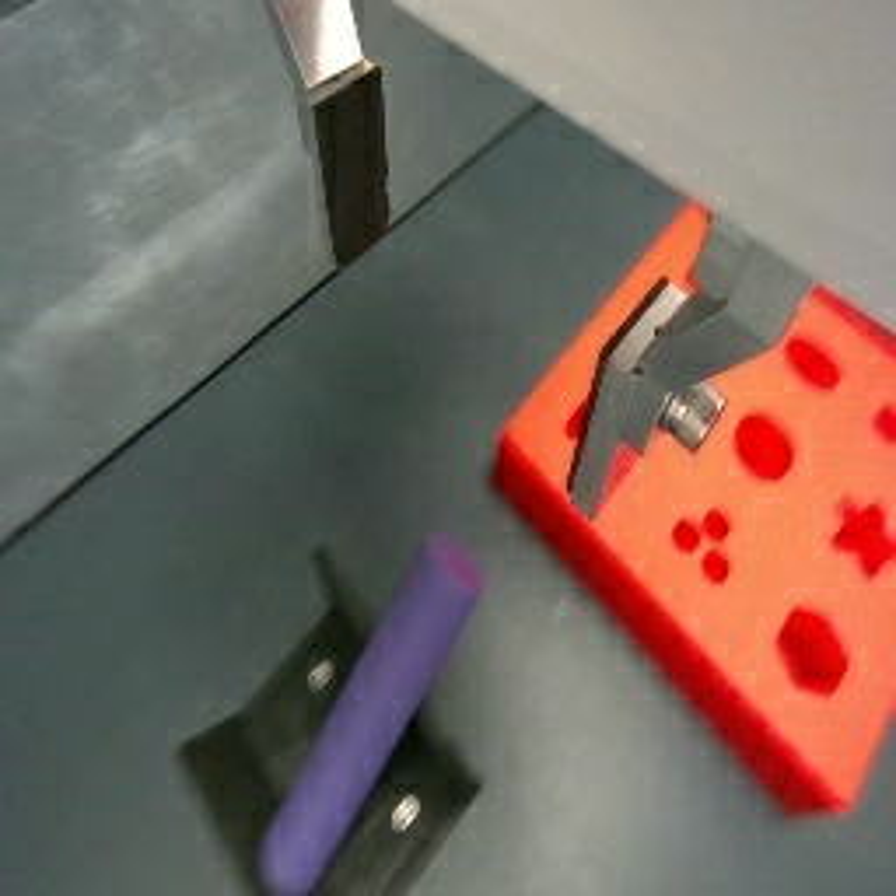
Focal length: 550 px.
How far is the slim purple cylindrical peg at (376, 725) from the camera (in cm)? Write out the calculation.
Actual span: about 3.1 cm
Edges: (338, 704), (399, 738)
Span in pixels = sqrt((399 - 338)^2 + (738 - 704)^2) = 70 px
Depth = focal length * actual span / span in pixels = 550 * 3.1 / 70 = 24.4 cm
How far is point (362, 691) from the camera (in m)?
0.250
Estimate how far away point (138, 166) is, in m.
0.375
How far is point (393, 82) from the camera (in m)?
0.456
